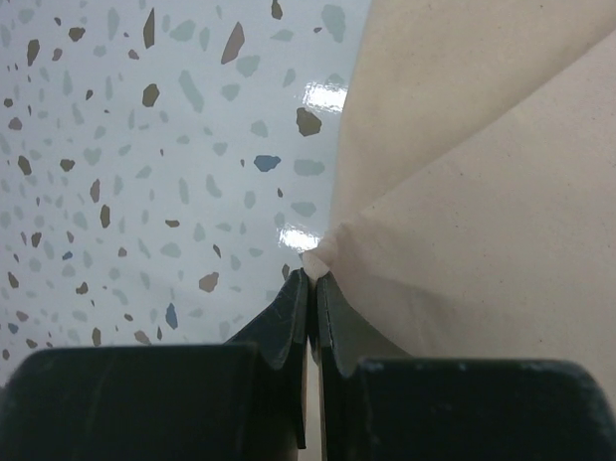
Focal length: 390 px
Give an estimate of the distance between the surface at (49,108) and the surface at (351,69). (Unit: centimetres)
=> My estimate is 27.6 cm.
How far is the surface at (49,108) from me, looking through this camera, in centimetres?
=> It's about 34.1 cm away.
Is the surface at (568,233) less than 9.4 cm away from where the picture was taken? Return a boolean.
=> false
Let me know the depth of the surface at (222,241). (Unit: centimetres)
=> I'd say 28.4 cm.
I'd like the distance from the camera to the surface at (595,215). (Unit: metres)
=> Somewhere near 0.169 m.
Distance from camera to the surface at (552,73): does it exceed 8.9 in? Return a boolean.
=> false
